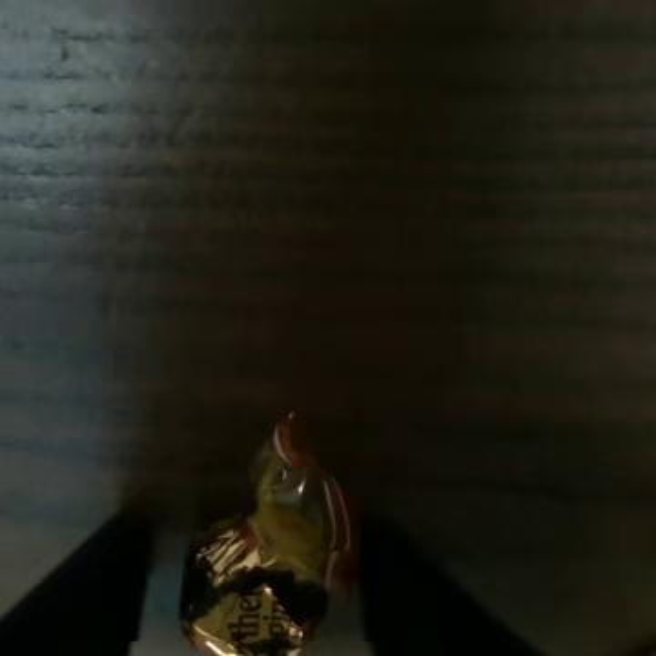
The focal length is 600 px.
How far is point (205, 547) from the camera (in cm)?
8.1
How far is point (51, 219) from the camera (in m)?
0.08
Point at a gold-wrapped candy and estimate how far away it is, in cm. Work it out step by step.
Location: (268, 558)
Edges: (224, 521), (331, 587)
Apparent size = √((331 - 224)² + (587 - 521)²) = 126 px
Real size ≈ 1.6 cm
Depth = focal length × real size / apparent size = 600 × 1.6 / 126 = 7.6 cm
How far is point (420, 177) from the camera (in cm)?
7.5
